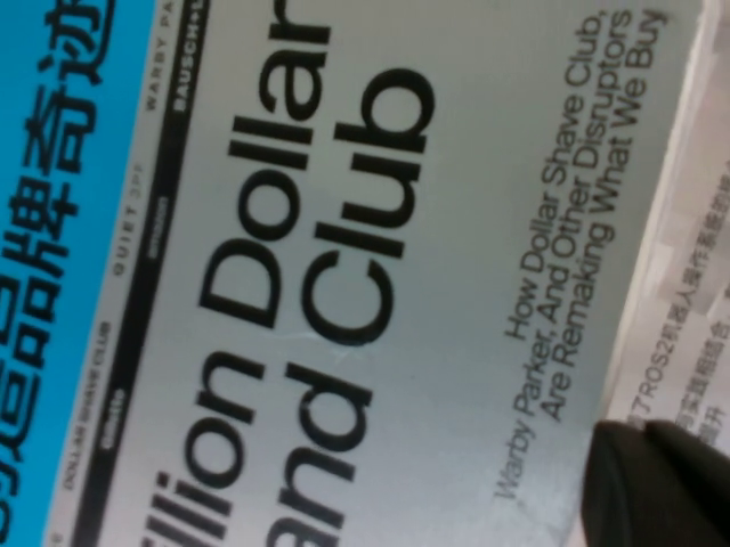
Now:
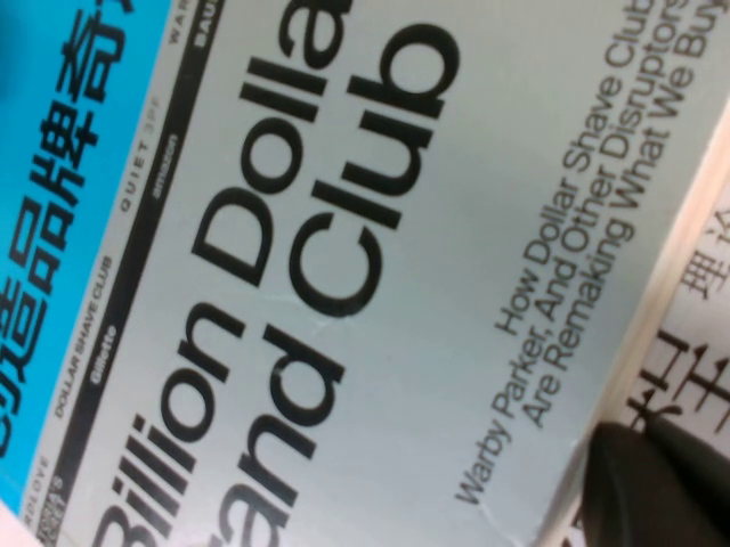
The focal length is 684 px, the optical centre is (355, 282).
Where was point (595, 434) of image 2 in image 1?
on the gripper
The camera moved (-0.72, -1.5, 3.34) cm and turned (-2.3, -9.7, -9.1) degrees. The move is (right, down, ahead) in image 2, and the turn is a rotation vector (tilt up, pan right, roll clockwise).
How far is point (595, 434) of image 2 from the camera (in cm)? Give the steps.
Match in image 1: it moves with the camera, so can't triangulate
Estimated depth ≈ 10.9 cm
